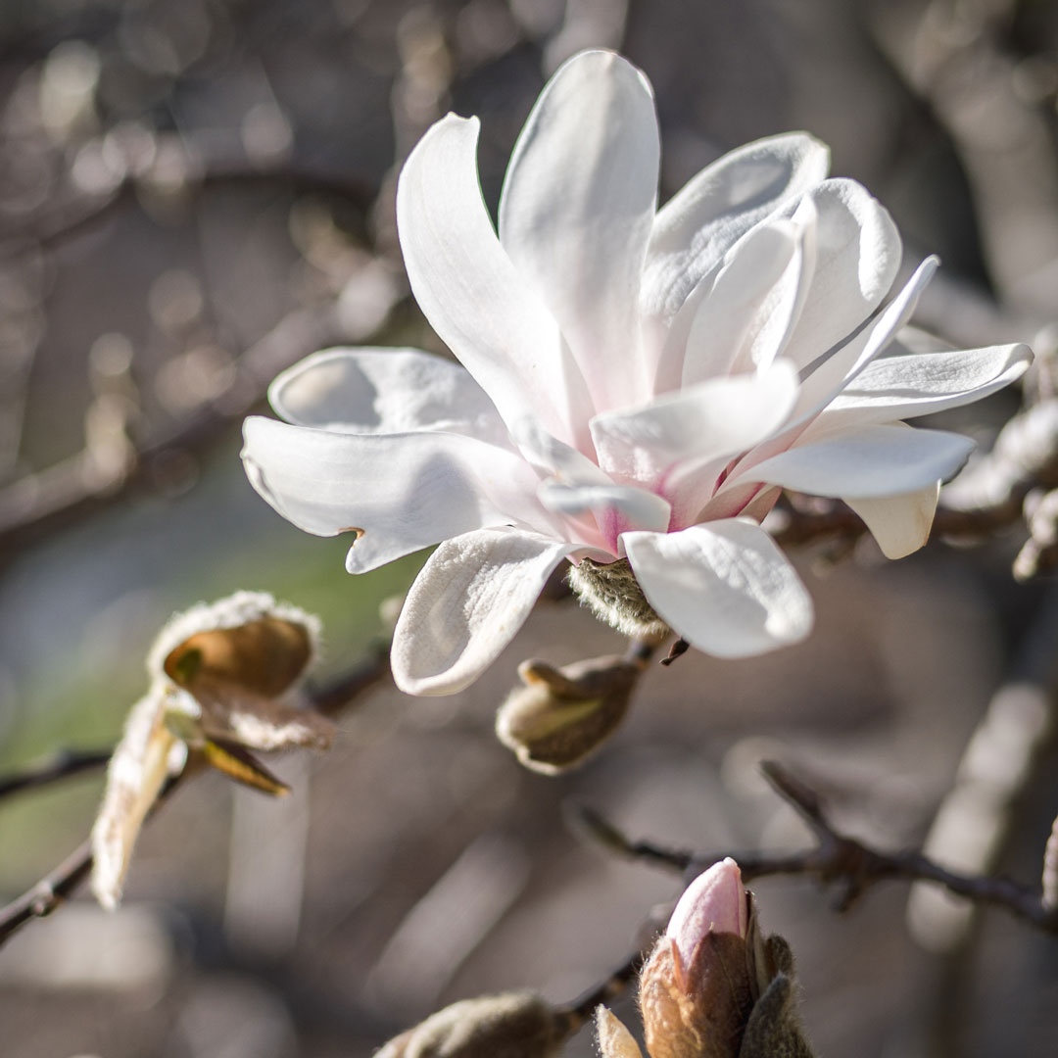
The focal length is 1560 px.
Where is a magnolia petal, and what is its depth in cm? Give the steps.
Location: (589, 213)
Endpoints: (582, 54), (595, 407)
Size in the image = √((595 − 582)² + (407 − 54)²) = 353 px
True size ≈ 4.0 cm
Distance = focal length × true size / size in the image = 1560 × 4.0 / 353 = 17.7 cm
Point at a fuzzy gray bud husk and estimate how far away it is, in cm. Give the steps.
Location: (565, 711)
Endpoints: (504, 745), (639, 668)
Size in the image = √((639 − 504)² + (745 − 668)²) = 155 px
True size ≈ 1.9 cm
Distance = focal length × true size / size in the image = 1560 × 1.9 / 155 = 19.1 cm
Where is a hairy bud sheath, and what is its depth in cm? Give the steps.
Location: (207, 715)
Endpoints: (92, 889), (292, 607)
Size in the image = √((292 − 92)² + (889 − 607)²) = 346 px
True size ≈ 4.4 cm
Distance = focal length × true size / size in the image = 1560 × 4.4 / 346 = 19.8 cm
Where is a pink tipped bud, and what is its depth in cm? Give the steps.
Location: (709, 909)
Endpoints: (677, 949), (740, 871)
Size in the image = √((740 − 677)² + (949 − 871)²) = 100 px
True size ≈ 1.1 cm
Distance = focal length × true size / size in the image = 1560 × 1.1 / 100 = 17.2 cm
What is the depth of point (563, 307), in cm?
17.6
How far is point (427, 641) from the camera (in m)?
0.161
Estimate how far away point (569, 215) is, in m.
0.175
